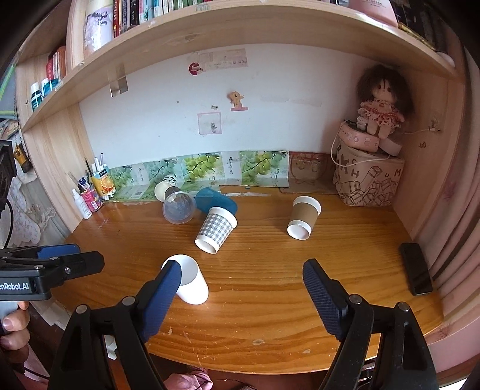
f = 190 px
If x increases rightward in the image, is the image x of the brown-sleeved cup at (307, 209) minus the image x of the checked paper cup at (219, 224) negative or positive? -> positive
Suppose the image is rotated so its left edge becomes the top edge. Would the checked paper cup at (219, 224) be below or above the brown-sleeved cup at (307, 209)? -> above
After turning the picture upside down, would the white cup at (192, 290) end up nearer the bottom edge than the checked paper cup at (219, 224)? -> no
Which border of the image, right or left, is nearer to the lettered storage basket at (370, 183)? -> right
